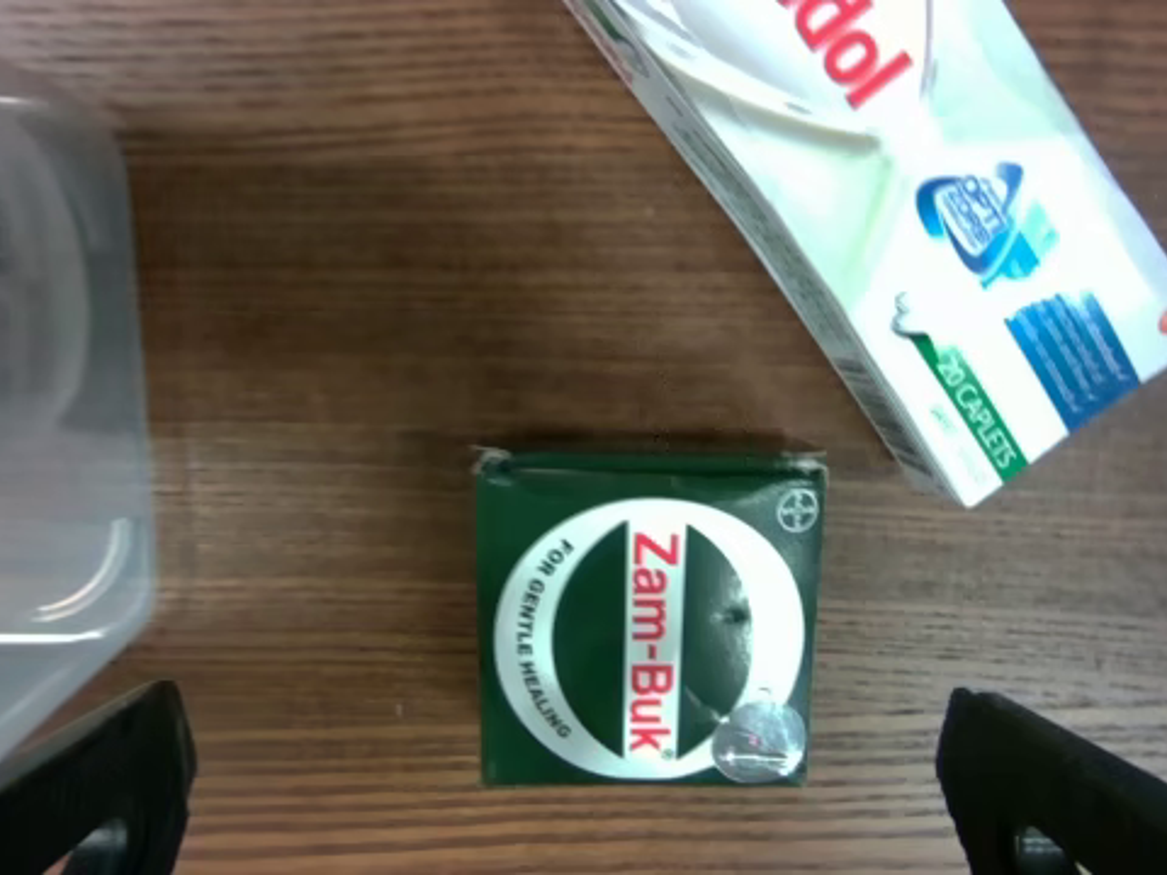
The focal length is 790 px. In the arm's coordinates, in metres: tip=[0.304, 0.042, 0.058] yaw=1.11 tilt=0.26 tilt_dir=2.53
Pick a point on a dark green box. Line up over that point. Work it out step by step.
Dark green box: at (650, 550)
Going straight down, the gripper lands at: (576, 596)
Offset right in the image ~ 0.013 m
Offset up in the image ~ 0.008 m
Image right, in the arm's axes = (cos(yaw), sin(yaw)) = (cos(1.11), sin(1.11)) = (0.445, 0.896)
Image up, in the arm's axes = (-sin(yaw), cos(yaw)) = (-0.896, 0.445)
Move = offset right * image right + offset up * image up = 0.013 * (0.445, 0.896) + 0.008 * (-0.896, 0.445) = (-0.001, 0.015) m
New position = tip + move = (0.304, 0.042) + (-0.001, 0.015) = (0.303, 0.057) m
Length of the move = sqrt((-0.001)**2 + 0.015**2) = 0.015 m
Lined up before the move (within 0.02 m)? 0.015 < 0.02, so yes
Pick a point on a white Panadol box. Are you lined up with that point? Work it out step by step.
White Panadol box: at (866, 117)
Going straight down, the gripper lands at: (576, 596)
Offset right in the image ~ 0.044 m
Offset up in the image ~ 0.079 m
Image right, in the arm's axes = (cos(yaw), sin(yaw)) = (cos(1.11), sin(1.11)) = (0.445, 0.896)
Image up, in the arm's axes = (-sin(yaw), cos(yaw)) = (-0.896, 0.445)
Move = offset right * image right + offset up * image up = 0.044 * (0.445, 0.896) + 0.079 * (-0.896, 0.445) = (-0.051, 0.075) m
New position = tip + move = (0.304, 0.042) + (-0.051, 0.075) = (0.253, 0.117) m
Length of the move = sqrt((-0.051)**2 + 0.075**2) = 0.091 m
Lined up (within 0.02 m)? 0.091 >= 0.02, so no
